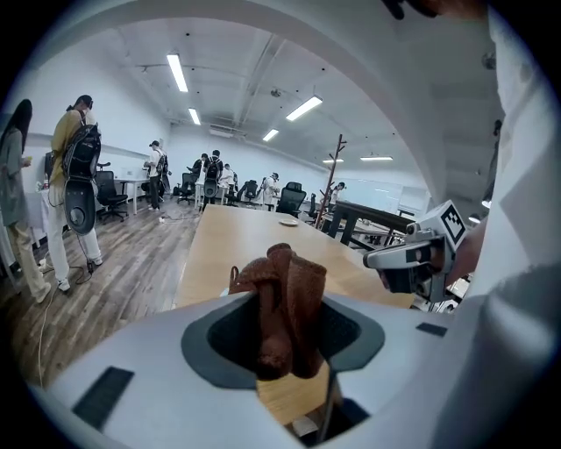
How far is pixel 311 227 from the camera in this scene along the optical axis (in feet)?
3.505

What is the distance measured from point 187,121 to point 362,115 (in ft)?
19.577

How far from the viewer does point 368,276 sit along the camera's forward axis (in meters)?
0.450

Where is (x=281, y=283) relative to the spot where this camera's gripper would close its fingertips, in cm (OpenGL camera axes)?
(-0.7, 0.7, 1.2)

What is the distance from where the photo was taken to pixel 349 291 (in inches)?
13.49

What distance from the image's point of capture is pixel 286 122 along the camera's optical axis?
416.8cm

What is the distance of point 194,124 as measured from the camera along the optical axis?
12.868 ft

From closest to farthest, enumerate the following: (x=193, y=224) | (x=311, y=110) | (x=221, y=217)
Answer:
(x=221, y=217), (x=193, y=224), (x=311, y=110)

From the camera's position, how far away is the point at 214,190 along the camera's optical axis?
2.961 metres

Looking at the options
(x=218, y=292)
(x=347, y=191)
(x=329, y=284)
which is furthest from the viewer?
(x=347, y=191)

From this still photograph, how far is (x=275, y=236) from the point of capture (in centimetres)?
66.9

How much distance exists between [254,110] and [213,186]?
3.215m

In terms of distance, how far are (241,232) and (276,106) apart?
15.285 ft

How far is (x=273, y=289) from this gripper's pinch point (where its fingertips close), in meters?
0.018

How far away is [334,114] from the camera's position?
305.7 centimetres

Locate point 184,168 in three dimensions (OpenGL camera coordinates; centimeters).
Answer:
(-369.7, 211.4, -421.6)

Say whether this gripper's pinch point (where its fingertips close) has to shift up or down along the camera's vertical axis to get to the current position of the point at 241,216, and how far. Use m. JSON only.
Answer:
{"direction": "up", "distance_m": 0.106}

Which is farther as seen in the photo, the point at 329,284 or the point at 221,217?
the point at 221,217

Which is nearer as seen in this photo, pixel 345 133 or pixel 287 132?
pixel 345 133

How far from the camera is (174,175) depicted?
4120 millimetres

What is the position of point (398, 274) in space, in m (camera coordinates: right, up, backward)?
(0.188, -0.081, -0.163)

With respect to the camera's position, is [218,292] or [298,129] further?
[298,129]

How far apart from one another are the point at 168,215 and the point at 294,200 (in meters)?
2.926

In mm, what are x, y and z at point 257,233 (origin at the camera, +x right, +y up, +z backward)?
(-117, -49, -648)

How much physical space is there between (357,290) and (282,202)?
7.525 ft

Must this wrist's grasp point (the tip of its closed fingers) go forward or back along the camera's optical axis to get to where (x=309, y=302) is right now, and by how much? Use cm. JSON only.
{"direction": "back", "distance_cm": 1.9}

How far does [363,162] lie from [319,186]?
7.733 ft
